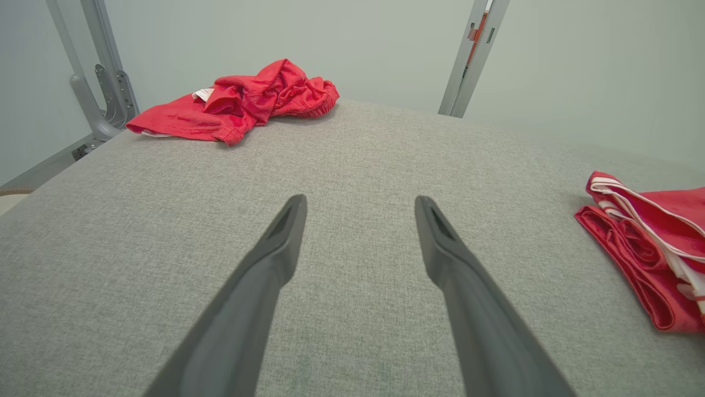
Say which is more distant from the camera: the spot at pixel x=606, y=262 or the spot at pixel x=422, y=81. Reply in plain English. The spot at pixel x=422, y=81 is further away.
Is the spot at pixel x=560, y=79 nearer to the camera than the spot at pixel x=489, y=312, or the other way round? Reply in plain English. The spot at pixel x=489, y=312, by the look of it.
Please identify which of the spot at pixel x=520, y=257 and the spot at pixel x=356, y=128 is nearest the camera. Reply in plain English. The spot at pixel x=520, y=257 is closer to the camera.
